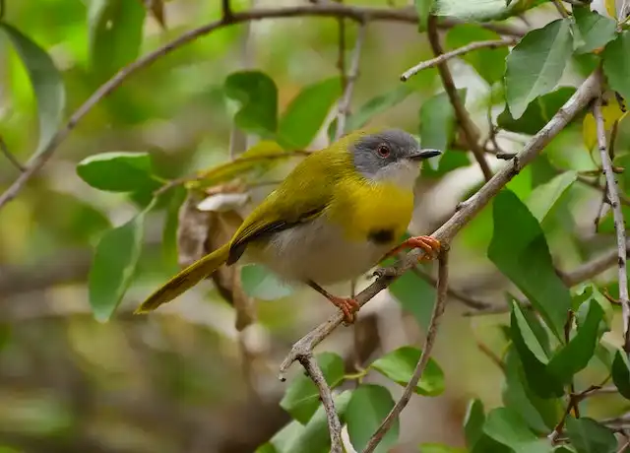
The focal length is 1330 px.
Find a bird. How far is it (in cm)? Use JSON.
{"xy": [327, 220], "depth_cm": 49.4}
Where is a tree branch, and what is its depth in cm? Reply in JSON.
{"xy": [459, 216], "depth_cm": 42.6}
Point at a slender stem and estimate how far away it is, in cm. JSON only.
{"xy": [616, 219], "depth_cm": 40.9}
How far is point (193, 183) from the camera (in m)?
0.53
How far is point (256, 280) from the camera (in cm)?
53.1
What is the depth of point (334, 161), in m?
0.51
